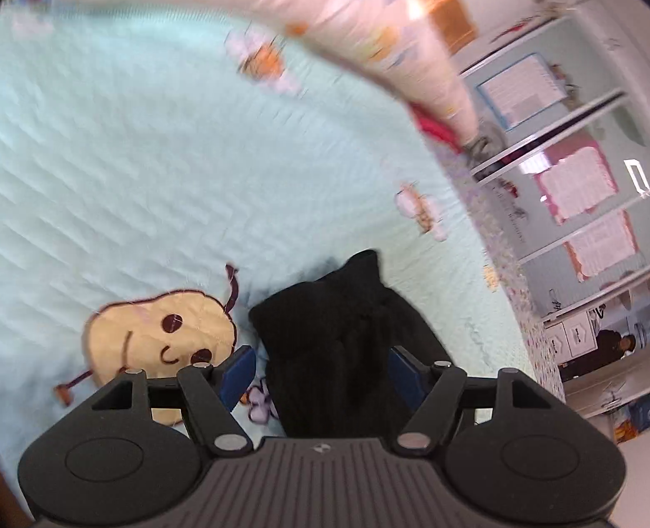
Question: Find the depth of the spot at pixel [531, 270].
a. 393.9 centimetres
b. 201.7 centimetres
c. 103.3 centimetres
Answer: b. 201.7 centimetres

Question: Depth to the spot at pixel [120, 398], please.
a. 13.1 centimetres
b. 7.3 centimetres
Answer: b. 7.3 centimetres

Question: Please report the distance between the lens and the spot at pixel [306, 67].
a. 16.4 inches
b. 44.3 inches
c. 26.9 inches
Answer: a. 16.4 inches

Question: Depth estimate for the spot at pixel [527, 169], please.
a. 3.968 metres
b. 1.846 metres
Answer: b. 1.846 metres

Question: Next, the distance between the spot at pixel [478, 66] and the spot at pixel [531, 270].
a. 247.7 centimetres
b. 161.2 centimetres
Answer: b. 161.2 centimetres

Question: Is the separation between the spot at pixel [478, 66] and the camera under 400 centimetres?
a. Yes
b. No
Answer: a. Yes

